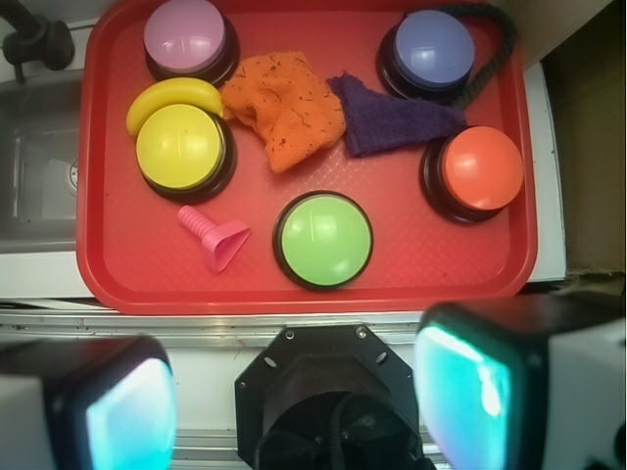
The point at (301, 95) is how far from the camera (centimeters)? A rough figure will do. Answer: 26 centimeters
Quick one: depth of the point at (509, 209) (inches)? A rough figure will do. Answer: 12 inches
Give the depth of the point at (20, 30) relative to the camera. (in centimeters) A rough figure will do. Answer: 26 centimeters
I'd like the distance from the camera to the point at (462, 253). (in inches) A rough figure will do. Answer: 12 inches
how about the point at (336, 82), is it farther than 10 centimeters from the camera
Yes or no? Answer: Yes
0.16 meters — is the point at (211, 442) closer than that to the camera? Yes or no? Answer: No
